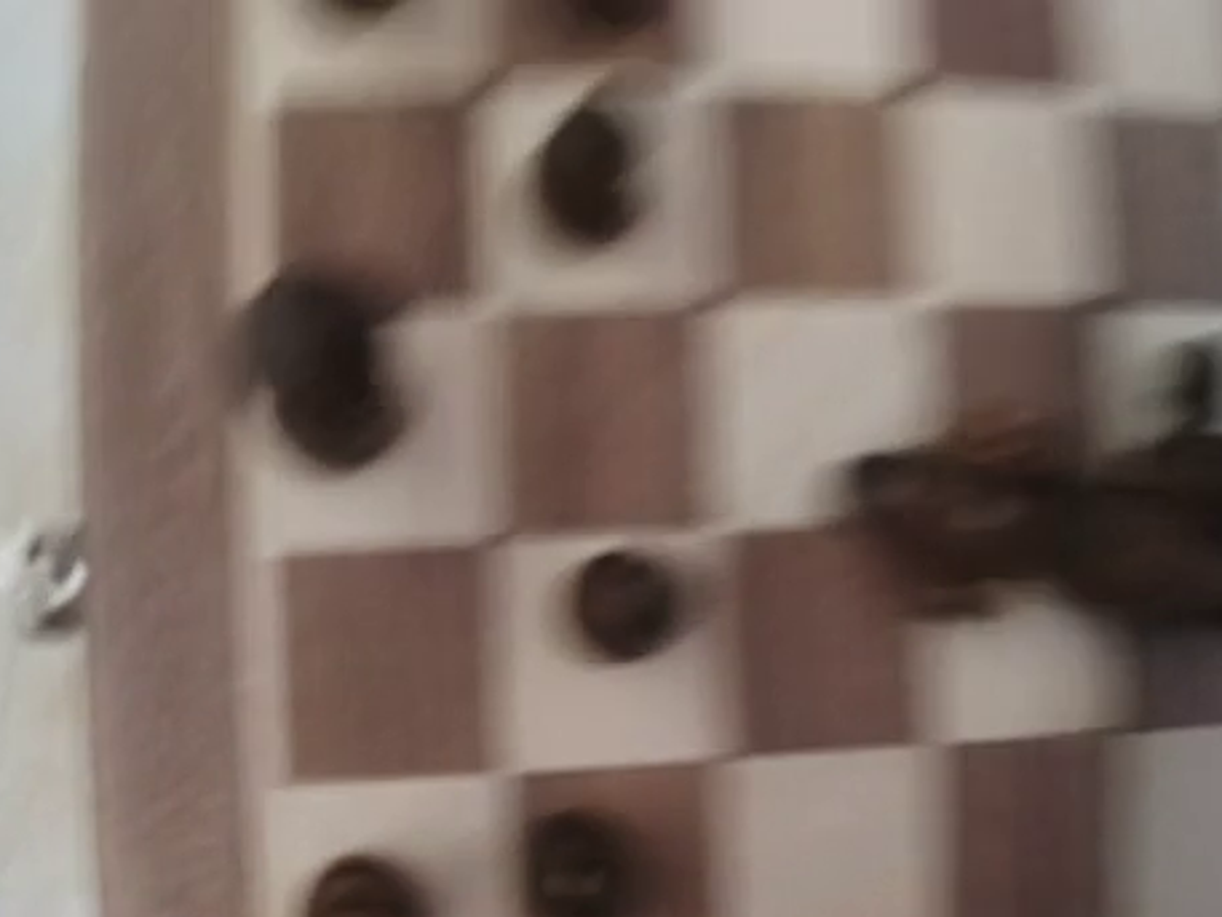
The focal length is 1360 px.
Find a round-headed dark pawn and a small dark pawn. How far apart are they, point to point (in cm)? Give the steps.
Round-headed dark pawn: at (316, 348), depth ≈ 12.5 cm
Small dark pawn: at (624, 594), depth ≈ 17.2 cm
Gap in the image plane ≈ 4.0 cm
Depth gap = 17.2 - 12.5 = 4.7 cm
Straight-line distance = sqrt(gap in the image plane^2 + depth gap^2) = sqrt(4.0^2 + 4.7^2) = 6.2 cm
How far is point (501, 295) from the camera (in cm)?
17.9
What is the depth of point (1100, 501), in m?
0.167
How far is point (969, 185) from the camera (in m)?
0.183
